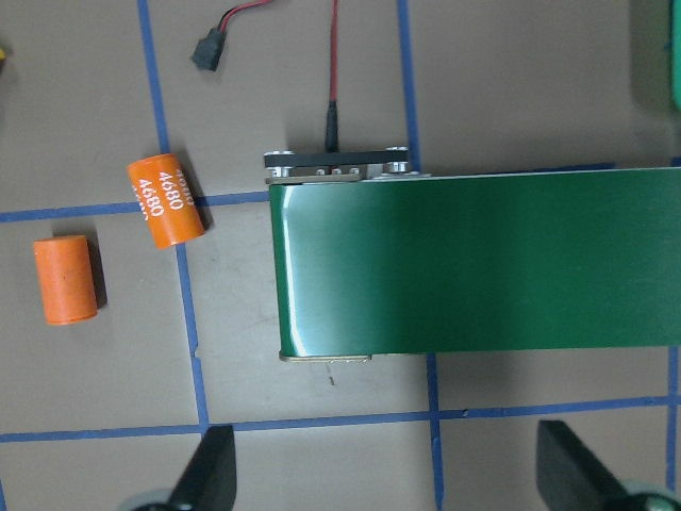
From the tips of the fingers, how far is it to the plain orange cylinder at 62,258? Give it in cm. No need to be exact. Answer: About 41 centimetres
